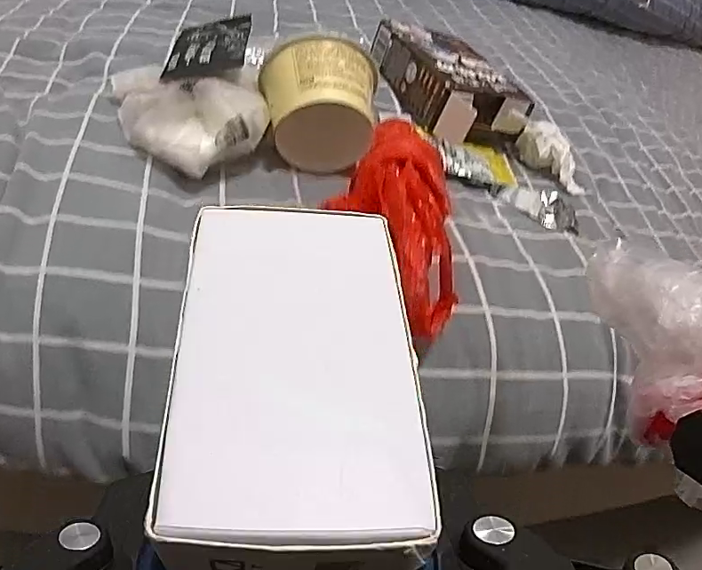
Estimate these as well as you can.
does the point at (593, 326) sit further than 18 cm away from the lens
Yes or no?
Yes
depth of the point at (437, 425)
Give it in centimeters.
I'd say 28.2 cm.
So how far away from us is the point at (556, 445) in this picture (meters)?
About 0.305 m from the camera.
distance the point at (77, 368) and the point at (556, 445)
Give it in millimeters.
270 mm or so.
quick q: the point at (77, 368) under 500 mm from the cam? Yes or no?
Yes
